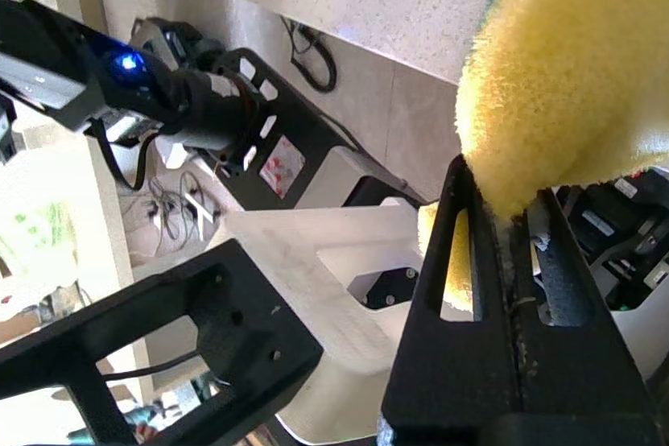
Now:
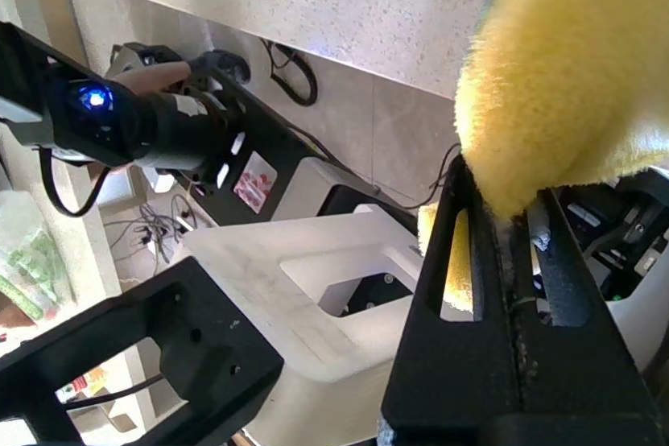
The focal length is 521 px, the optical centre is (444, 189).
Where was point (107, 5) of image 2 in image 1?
out of view
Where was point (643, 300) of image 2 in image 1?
[650, 313]
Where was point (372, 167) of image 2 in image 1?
[386, 159]
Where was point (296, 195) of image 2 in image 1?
[324, 183]
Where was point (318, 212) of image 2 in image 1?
[344, 202]
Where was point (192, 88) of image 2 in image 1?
[226, 68]
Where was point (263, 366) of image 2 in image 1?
[303, 354]
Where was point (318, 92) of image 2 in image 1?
[337, 80]
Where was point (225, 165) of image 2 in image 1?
[252, 147]
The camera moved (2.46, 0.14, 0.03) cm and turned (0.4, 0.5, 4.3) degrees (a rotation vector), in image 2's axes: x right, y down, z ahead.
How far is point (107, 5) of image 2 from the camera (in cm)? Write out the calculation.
Match in image 1: out of view, so can't triangulate
Estimated depth ≈ 281.3 cm
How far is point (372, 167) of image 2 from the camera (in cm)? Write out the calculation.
Match in image 1: (386, 159)
Lens distortion: small
Without the rotation = (386, 159) rotated by (-0.4, -0.5, -4.3) degrees = (379, 167)
Shift in x = 379 − 372 = 7 px, too small to triangulate
Estimated depth ≈ 187.8 cm
